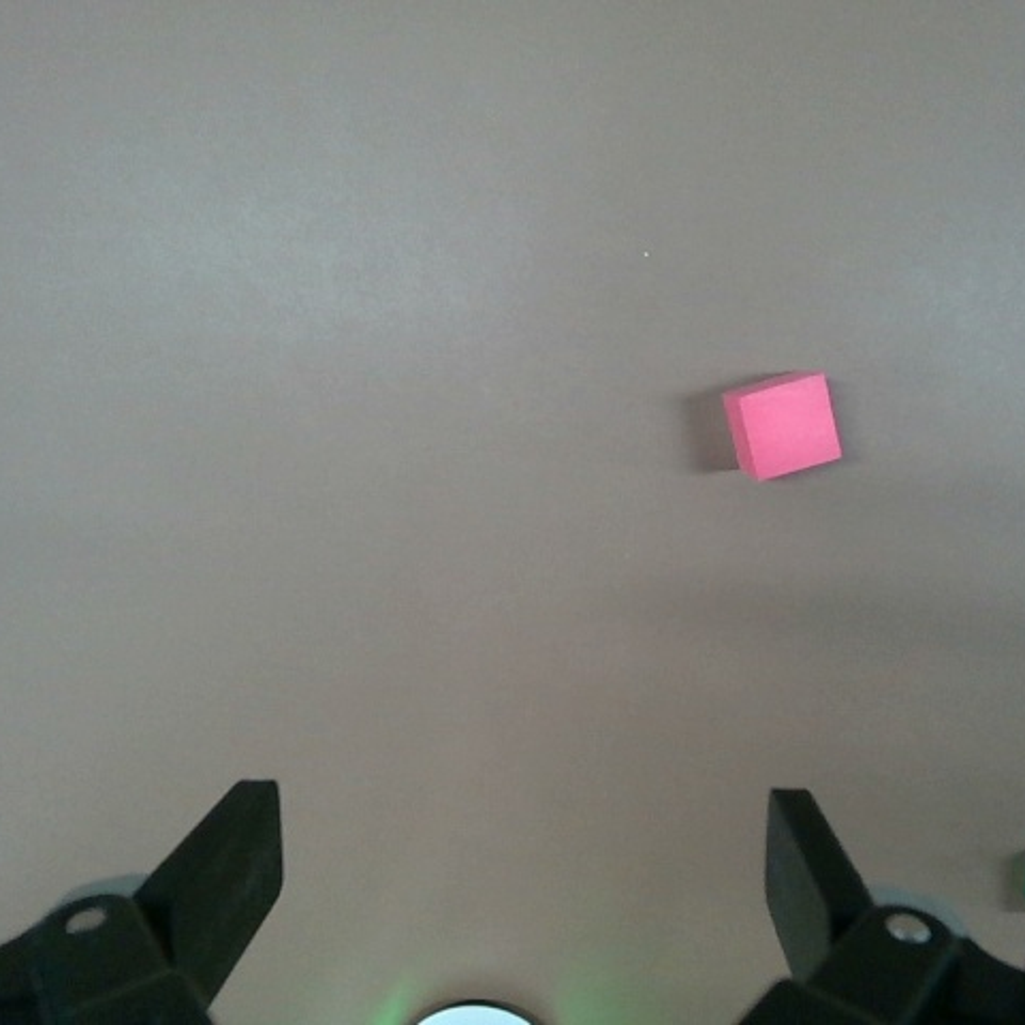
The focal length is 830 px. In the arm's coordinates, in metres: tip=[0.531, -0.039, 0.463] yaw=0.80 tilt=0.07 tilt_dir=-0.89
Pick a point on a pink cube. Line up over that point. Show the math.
Pink cube: at (780, 426)
Going straight down, the gripper lands at: (568, 506)
Gap right in the image ≈ 0.144 m
Gap up in the image ≈ 0.059 m
Image right, in the arm's axes = (cos(yaw), sin(yaw)) = (cos(0.80), sin(0.80)) = (0.697, 0.717)
Image up, in the arm's axes = (-sin(yaw), cos(yaw)) = (-0.717, 0.697)
Move = gap right × image right + gap up × image up = 0.144 × (0.697, 0.717) + 0.059 × (-0.717, 0.697) = (0.058, 0.144) m
Target = tip + move = (0.531, -0.039) + (0.058, 0.144) = (0.589, 0.105) m
Length of the move = √(0.058² + 0.144²) = 0.155 m
Lined up to begin with (within 0.02 m)? 0.155 ≥ 0.02, so no
